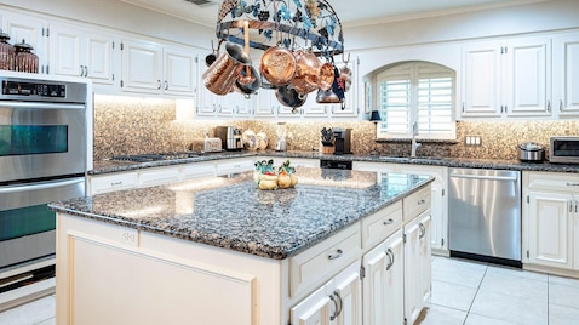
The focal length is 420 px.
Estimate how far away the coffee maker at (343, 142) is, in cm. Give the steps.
Edge pixels: (342, 127), (342, 154)
True size ≈ 34.5 cm
Size in pixels = 154 - 127 = 27 px
Distance = focal length · true size / size in pixels = 420 · 34.5 / 27 = 536.7 cm
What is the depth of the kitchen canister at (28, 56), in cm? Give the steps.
Edge pixels: (24, 39), (24, 72)
True size ≈ 26.1 cm
Size in pixels = 72 - 39 = 33 px
Distance = focal length · true size / size in pixels = 420 · 26.1 / 33 = 332.2 cm
